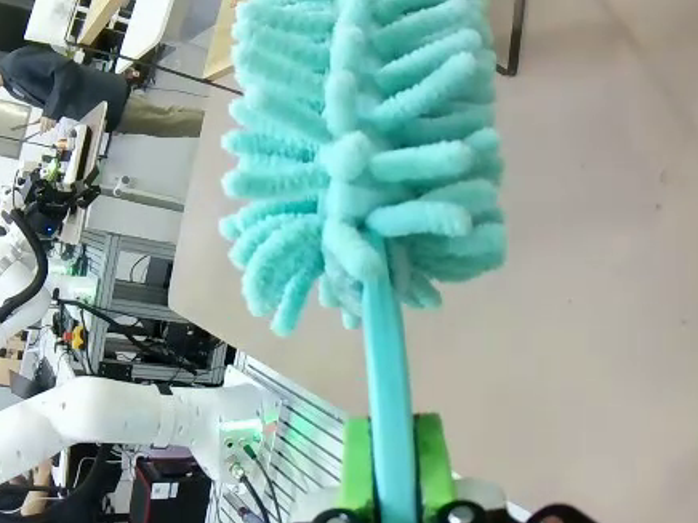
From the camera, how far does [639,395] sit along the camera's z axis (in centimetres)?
38.7

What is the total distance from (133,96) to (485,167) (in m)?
2.72

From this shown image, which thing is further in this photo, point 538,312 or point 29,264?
point 29,264

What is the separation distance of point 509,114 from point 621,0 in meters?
0.16

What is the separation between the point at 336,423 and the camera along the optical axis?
34.87 inches

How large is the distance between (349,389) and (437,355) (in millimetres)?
141

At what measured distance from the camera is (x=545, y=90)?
0.51 meters

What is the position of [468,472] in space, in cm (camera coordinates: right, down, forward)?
(11.1, 19.1, 50.1)

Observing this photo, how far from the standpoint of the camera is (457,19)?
0.452 ft

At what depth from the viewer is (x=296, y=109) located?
0.14 m

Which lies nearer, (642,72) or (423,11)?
(423,11)

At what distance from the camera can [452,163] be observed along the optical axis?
0.435 ft

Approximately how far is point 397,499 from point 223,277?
2.904 ft

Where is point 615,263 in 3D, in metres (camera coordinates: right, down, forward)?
(0.209, -0.001, 0.425)

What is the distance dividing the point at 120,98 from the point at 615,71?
8.003 ft

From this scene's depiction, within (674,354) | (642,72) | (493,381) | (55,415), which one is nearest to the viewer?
(674,354)

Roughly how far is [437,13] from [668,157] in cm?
34.3

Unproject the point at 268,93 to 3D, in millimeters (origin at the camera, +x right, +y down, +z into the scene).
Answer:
(-21, -44, 147)

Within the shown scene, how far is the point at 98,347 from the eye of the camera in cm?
237.5

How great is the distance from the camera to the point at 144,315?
2.49 metres

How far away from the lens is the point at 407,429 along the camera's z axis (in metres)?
0.13

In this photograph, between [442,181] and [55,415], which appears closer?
[442,181]

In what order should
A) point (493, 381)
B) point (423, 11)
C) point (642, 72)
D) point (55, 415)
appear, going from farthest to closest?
point (55, 415) → point (493, 381) → point (642, 72) → point (423, 11)
